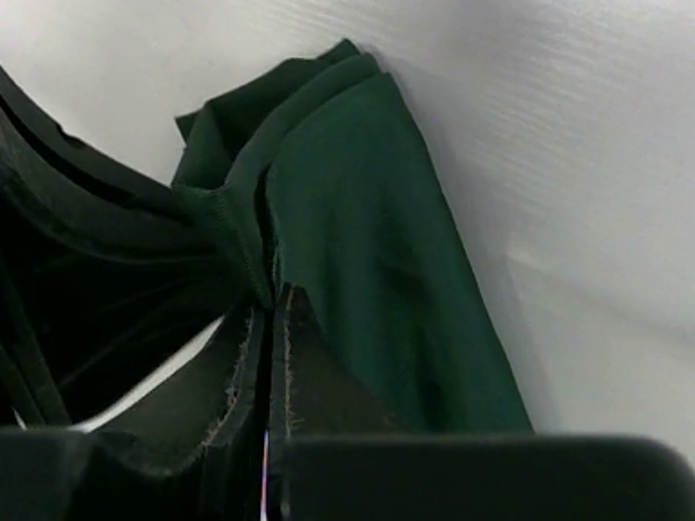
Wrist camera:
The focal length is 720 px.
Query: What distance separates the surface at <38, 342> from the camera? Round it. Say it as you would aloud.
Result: Six inches.
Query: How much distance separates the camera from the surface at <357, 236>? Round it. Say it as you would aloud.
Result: Seven inches.
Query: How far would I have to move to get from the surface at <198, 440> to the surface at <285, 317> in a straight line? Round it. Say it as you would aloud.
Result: Two inches.
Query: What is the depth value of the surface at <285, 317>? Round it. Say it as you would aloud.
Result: Five inches.
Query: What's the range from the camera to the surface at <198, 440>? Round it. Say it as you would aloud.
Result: Three inches.
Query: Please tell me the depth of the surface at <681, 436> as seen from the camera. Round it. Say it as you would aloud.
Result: Seven inches.
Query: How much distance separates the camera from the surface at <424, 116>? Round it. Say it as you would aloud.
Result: Eight inches.
